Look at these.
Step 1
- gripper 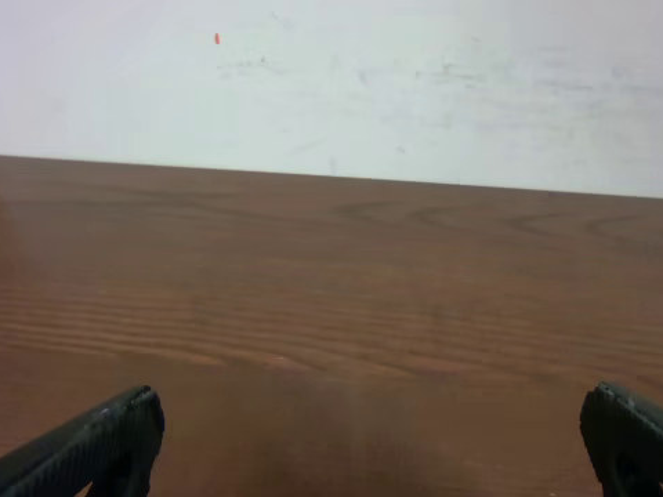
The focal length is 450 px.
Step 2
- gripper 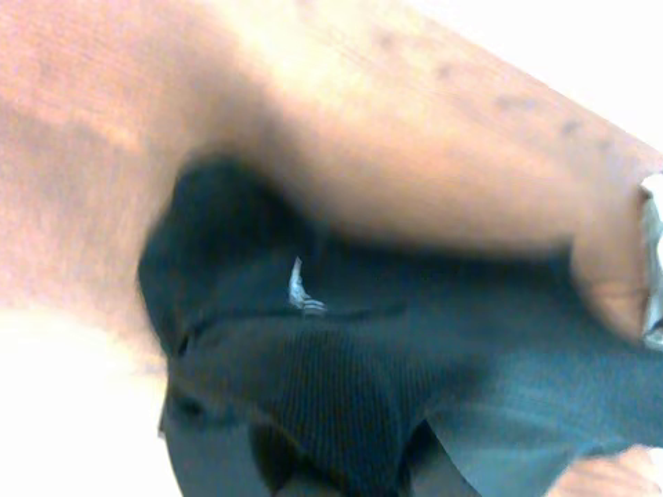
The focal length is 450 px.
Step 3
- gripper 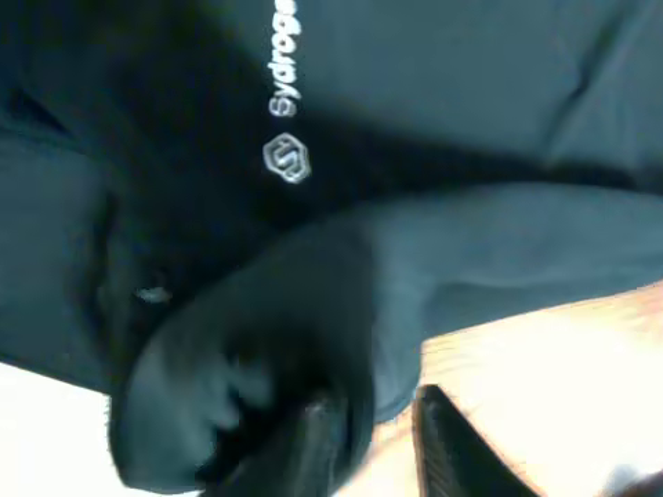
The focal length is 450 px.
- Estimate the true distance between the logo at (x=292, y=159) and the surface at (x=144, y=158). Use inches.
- It comes to 2.6 inches.
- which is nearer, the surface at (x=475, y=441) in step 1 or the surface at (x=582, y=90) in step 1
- The surface at (x=475, y=441) in step 1.
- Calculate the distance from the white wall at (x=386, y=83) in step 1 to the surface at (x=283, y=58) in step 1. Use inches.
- 4.9 inches or so.
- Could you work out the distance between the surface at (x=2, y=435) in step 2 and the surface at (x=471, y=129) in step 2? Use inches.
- Best guess: 22.4 inches.
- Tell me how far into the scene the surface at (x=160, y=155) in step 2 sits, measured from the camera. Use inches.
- Close to 16.7 inches.
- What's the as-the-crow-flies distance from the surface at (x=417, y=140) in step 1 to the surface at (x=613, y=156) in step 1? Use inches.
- Somewhere around 10.2 inches.
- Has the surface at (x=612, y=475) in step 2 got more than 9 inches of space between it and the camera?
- yes
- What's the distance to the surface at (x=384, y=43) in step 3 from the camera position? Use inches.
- Somewhere near 9.2 inches.
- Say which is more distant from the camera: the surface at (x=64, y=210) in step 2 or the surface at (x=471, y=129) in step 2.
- The surface at (x=471, y=129) in step 2.
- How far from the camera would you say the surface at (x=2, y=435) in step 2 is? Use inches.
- About 13.2 inches from the camera.
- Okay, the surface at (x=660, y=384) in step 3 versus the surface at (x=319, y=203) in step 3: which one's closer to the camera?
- The surface at (x=319, y=203) in step 3 is nearer.
